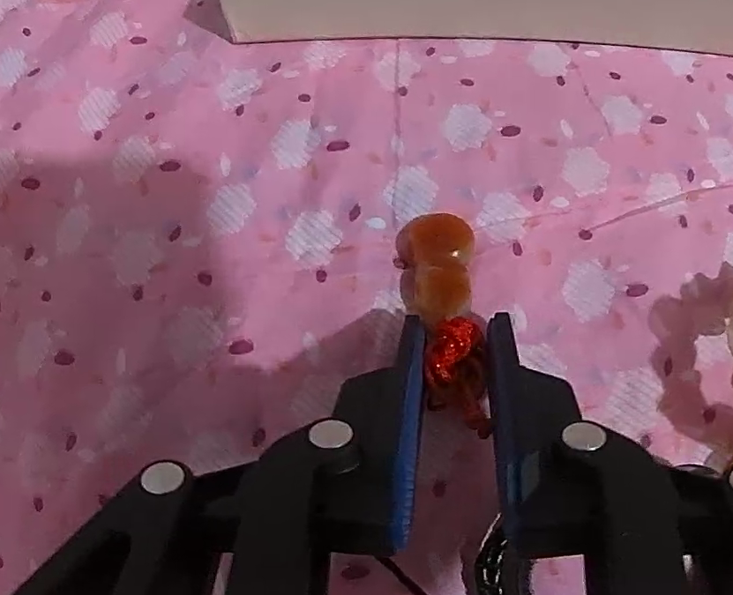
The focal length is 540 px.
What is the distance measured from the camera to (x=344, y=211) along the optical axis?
0.148 metres

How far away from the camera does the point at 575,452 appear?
75mm

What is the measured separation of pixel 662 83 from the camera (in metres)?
0.158

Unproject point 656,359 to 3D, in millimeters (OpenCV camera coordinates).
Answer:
(74, 19, 127)

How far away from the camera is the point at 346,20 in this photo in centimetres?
16.1

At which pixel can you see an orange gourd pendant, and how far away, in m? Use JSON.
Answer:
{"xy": [436, 264], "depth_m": 0.135}

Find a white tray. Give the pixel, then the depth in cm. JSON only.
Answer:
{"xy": [571, 28], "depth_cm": 15.8}

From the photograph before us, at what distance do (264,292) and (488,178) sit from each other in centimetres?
6.9

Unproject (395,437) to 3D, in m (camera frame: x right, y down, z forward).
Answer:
(0.004, 0.023, 0.086)

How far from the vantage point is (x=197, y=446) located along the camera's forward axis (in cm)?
12.7

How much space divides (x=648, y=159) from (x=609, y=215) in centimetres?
2.7

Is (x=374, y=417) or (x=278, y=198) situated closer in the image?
(x=374, y=417)

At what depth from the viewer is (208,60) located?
169 mm

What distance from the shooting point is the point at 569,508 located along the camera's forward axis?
7.0cm

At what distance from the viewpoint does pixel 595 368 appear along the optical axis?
128 mm

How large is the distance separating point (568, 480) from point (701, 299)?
0.089 m

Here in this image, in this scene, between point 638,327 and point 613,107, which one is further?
point 613,107

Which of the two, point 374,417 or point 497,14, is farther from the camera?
point 497,14

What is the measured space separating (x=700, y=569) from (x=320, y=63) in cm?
17.1
